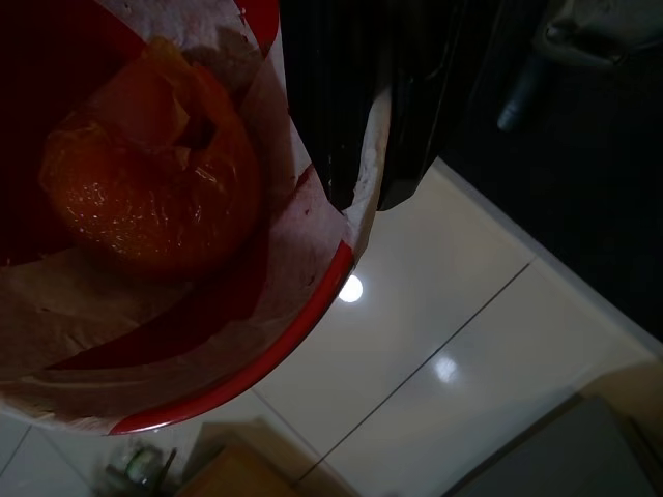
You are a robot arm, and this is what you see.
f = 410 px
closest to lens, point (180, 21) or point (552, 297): point (180, 21)
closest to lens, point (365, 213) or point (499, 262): point (365, 213)
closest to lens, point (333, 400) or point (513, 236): point (513, 236)
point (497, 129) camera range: 646 mm
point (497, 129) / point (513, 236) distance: 173 mm
